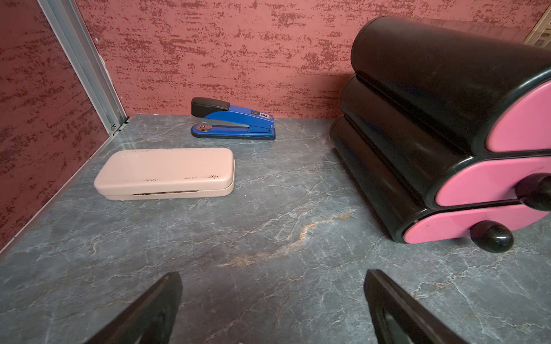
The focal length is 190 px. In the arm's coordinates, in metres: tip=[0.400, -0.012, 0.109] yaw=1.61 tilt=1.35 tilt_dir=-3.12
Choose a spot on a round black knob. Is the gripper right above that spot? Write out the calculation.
Round black knob: pixel (490, 234)
Where the gripper would land: (265, 336)
Gap right in the image ≈ 0.224 m
Gap up in the image ≈ 0.069 m
Image right, in the arm's axes = (cos(yaw), sin(yaw)) = (cos(1.61), sin(1.61)) = (-0.039, 0.999)
Image up, in the arm's axes = (-sin(yaw), cos(yaw)) = (-0.999, -0.039)
Move = gap right × image right + gap up × image up = 0.224 × (-0.039, 0.999) + 0.069 × (-0.999, -0.039) = (-0.078, 0.221) m
Goal = tip + move = (0.400, -0.012) + (-0.078, 0.221) = (0.322, 0.209) m
Distance to move = √((-0.078)² + 0.221²) = 0.234 m
Lined up (within 0.02 m)? 0.234 ≥ 0.02, so no
